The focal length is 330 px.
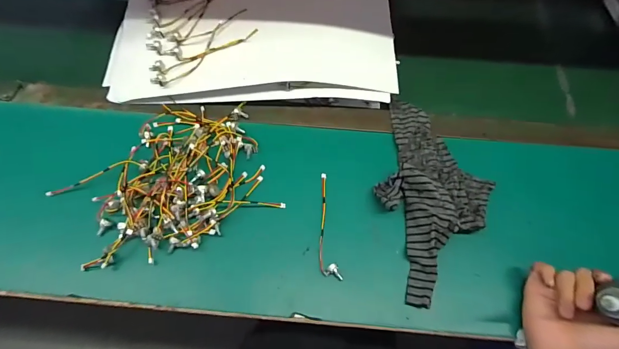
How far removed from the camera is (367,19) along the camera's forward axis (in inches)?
28.53

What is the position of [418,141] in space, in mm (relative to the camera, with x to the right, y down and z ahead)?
(181, -55, 552)

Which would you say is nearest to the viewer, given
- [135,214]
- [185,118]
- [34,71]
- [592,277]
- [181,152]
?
[592,277]

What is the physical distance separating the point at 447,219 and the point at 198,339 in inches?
19.38

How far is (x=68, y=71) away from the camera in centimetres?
78.3

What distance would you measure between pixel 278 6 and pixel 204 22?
7.55 inches

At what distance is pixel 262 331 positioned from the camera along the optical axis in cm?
55.4

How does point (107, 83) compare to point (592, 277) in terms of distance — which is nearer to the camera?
point (592, 277)

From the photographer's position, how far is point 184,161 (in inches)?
19.91

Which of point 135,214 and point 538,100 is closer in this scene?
point 135,214

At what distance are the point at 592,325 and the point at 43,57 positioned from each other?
1.069 m

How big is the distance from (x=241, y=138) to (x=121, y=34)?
0.325 m

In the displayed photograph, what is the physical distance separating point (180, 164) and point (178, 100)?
14.1 centimetres

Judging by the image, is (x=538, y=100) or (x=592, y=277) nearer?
(x=592, y=277)

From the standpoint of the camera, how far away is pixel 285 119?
588mm

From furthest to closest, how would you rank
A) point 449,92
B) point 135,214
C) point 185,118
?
point 449,92, point 185,118, point 135,214

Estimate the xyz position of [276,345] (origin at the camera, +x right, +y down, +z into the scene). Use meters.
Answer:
(-0.056, 0.285, 0.556)

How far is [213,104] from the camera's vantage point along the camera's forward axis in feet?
1.938

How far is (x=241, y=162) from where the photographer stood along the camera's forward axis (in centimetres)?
53.4

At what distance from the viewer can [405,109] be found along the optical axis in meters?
0.583

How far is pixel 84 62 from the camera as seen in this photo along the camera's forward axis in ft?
2.642

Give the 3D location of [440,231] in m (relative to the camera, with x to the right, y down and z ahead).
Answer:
(0.179, 0.078, 0.456)

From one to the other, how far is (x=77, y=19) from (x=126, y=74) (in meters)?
0.328
